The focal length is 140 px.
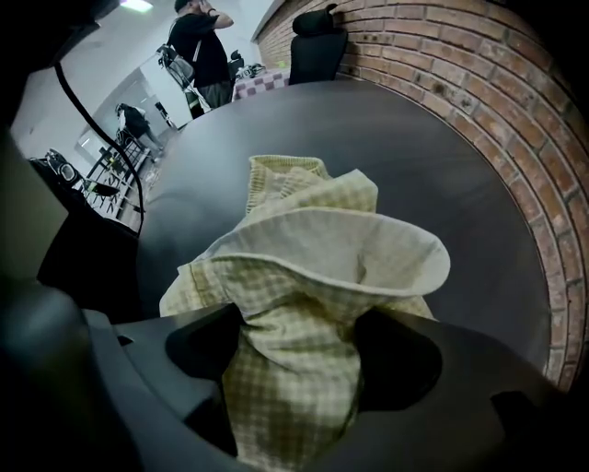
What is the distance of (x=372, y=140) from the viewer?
0.178 meters

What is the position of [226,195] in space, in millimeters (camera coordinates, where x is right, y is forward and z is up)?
(-87, 165, 53)

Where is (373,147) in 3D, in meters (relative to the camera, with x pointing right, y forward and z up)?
(0.117, 0.171, 0.134)

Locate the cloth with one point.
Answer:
(323,249)

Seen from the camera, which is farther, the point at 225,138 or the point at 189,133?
the point at 189,133

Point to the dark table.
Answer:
(441,147)

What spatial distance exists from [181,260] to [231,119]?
1.190 ft

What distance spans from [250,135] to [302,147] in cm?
11.9

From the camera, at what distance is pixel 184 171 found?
0.697 ft

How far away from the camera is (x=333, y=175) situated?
0.510ft

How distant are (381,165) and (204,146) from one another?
33.6 centimetres

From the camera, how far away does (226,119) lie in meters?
0.286

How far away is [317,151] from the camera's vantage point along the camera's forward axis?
0.580 feet

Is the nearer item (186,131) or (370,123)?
(370,123)

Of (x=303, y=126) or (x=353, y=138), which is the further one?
(x=303, y=126)

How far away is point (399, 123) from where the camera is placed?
0.199m

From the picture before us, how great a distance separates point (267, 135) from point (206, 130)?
0.221 m

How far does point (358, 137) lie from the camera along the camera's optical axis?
0.182 m

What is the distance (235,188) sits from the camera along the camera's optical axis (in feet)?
0.552
